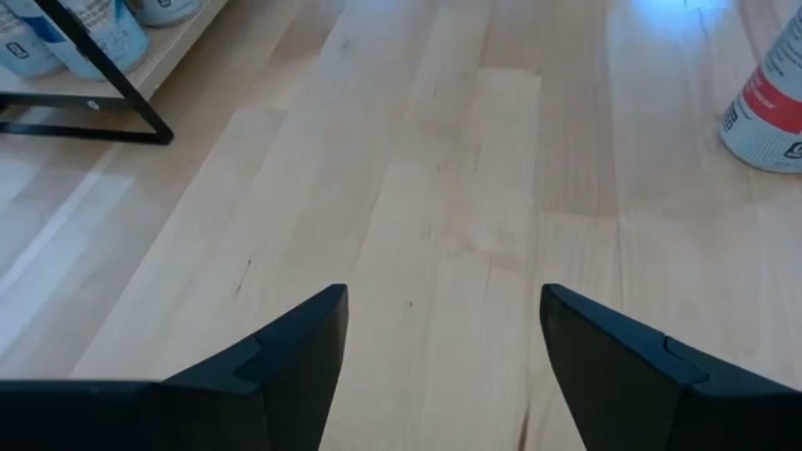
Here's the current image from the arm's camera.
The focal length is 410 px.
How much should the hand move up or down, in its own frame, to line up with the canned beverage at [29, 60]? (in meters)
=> up 0.071 meters
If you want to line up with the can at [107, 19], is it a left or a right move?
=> left
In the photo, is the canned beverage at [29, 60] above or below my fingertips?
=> above
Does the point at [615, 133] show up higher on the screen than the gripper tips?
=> yes
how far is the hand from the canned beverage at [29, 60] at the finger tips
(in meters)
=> approximately 0.357 meters
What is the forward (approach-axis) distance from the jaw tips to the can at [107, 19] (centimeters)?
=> approximately 19.8 centimeters
